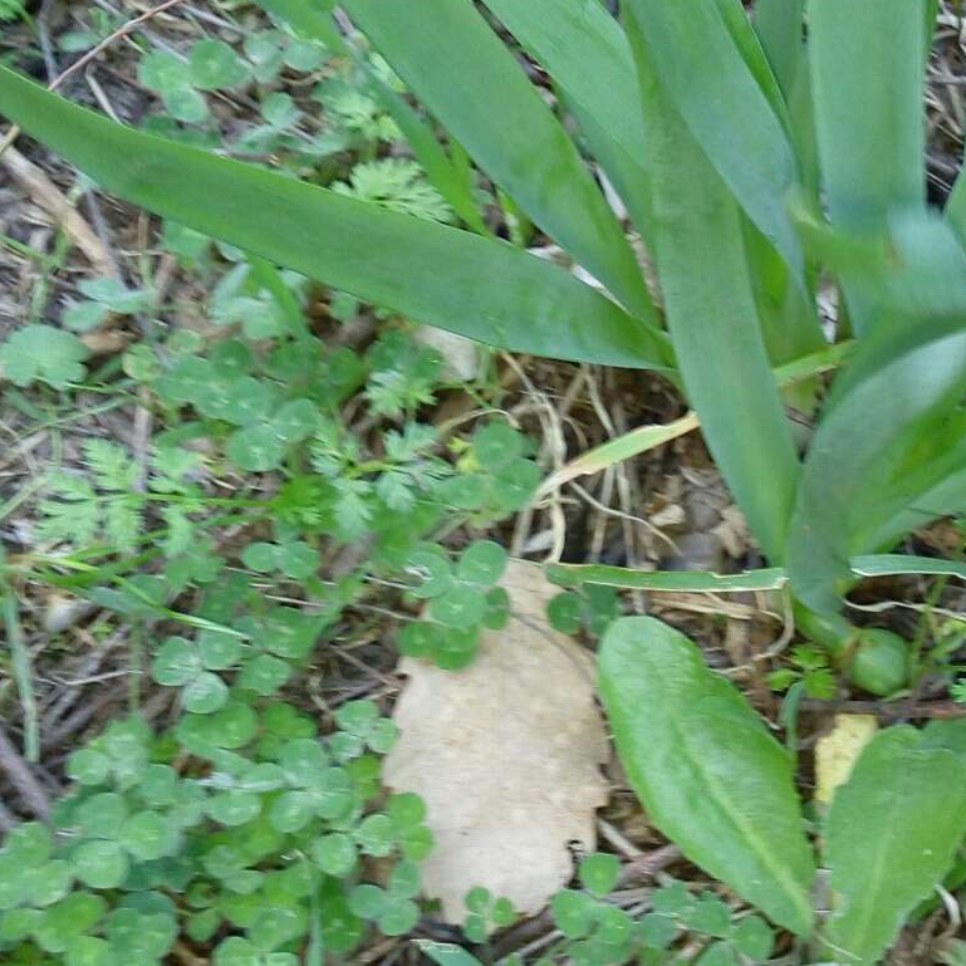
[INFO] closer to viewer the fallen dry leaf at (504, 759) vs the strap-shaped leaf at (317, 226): the strap-shaped leaf
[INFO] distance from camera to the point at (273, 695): 452 mm
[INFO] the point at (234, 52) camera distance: 499 mm
